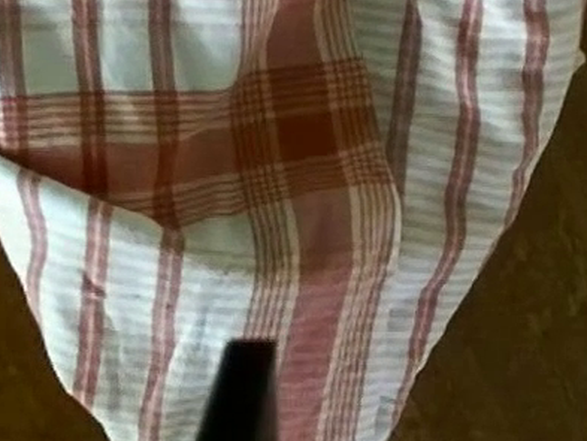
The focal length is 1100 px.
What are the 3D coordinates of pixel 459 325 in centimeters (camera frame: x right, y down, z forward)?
(7.8, 4.9, 51.1)

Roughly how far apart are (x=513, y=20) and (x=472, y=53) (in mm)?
22

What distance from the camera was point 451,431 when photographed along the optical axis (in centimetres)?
51.6

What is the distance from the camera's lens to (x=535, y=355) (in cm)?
51.8

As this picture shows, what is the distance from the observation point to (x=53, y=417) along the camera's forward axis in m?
0.489

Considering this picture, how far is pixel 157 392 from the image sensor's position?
436mm

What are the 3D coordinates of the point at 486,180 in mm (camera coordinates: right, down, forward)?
(80, -17, 451)

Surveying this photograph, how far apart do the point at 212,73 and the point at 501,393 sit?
0.686 ft

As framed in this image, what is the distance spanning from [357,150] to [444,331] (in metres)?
0.093

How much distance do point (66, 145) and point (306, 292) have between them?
10.7cm

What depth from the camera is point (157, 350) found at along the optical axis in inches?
17.04

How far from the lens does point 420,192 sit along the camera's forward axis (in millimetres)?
450

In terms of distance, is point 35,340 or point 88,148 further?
point 35,340

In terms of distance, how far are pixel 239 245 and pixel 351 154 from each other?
62mm

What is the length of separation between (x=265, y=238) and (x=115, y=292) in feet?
0.199

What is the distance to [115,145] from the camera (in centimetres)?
42.7

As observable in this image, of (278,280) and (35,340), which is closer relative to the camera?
(278,280)

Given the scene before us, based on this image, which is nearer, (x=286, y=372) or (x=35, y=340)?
(x=286, y=372)

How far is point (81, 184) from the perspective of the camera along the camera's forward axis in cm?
42.7

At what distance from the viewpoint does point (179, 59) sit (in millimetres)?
430

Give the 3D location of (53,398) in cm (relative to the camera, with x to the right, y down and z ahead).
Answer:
(-10.6, 7.9, 48.8)
